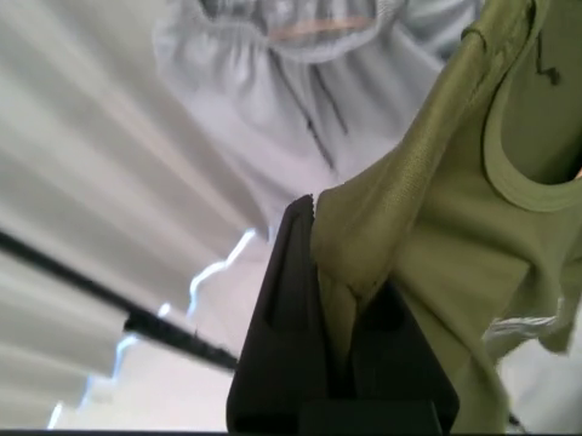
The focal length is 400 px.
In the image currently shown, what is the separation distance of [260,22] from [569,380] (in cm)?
102.9

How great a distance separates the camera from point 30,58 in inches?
33.05

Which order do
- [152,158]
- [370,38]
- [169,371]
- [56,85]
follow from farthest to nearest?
[169,371]
[152,158]
[56,85]
[370,38]

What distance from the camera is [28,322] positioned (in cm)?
124.1

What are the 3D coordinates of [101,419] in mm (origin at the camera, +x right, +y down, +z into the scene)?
(-701, 748, 1427)

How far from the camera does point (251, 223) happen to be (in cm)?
152.3

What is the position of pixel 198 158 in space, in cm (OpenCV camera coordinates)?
(-28.5, -18.5, 121.2)

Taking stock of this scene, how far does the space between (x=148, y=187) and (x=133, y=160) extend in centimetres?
10.5

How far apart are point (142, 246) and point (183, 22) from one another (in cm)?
94.8

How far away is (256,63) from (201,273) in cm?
115.8

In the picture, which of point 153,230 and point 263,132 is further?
point 153,230

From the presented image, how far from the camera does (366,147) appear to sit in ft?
1.926

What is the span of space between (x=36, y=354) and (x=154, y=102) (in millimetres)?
929

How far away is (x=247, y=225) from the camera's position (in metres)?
1.519

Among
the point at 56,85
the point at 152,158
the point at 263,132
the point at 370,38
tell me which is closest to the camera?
the point at 370,38

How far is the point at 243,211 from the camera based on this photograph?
1453 millimetres

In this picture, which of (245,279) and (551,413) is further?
(245,279)

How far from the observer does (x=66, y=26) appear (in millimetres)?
839

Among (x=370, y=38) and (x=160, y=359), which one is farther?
(x=160, y=359)

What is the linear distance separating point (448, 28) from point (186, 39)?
12.54 inches

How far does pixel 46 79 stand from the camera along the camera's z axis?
2.882ft

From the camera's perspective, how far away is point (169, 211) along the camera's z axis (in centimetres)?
127.4

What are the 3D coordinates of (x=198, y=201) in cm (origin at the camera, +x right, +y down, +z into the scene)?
(-31.0, -5.5, 132.1)
